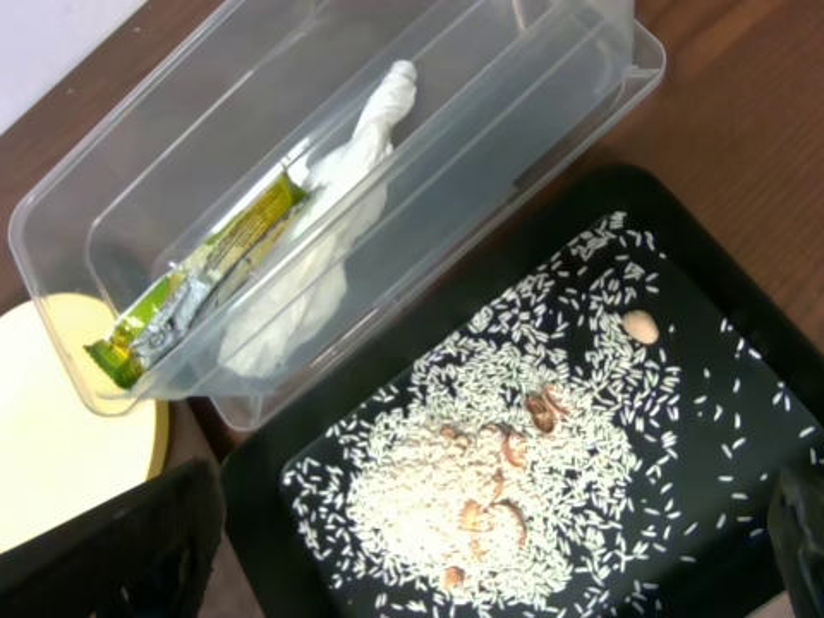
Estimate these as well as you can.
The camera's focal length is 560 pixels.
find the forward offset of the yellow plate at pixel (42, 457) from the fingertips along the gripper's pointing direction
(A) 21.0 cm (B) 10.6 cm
A
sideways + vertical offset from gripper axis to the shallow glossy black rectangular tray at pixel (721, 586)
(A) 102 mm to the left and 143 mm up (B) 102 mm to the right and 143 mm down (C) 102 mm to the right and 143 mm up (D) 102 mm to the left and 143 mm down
B
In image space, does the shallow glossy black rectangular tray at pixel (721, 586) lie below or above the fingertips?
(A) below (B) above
A
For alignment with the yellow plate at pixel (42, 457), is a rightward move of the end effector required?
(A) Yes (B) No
B
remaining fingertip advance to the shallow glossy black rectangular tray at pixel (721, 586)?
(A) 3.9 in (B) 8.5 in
A
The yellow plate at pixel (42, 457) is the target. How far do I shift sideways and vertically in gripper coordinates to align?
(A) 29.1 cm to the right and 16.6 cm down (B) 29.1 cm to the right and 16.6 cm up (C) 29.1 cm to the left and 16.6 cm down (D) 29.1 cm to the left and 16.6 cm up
C
